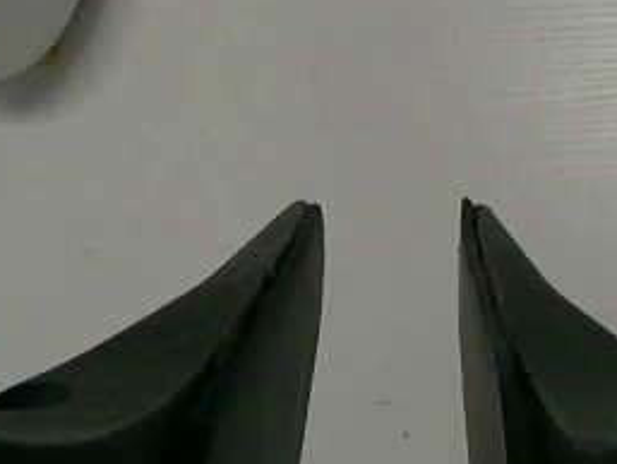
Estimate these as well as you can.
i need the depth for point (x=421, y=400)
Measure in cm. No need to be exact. 40 cm
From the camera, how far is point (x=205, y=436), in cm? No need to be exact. 8 cm
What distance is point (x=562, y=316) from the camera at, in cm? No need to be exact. 10 cm
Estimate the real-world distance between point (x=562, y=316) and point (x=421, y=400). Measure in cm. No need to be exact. 31 cm
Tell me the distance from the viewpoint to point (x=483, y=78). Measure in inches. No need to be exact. 15 in
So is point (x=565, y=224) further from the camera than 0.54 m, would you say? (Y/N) N
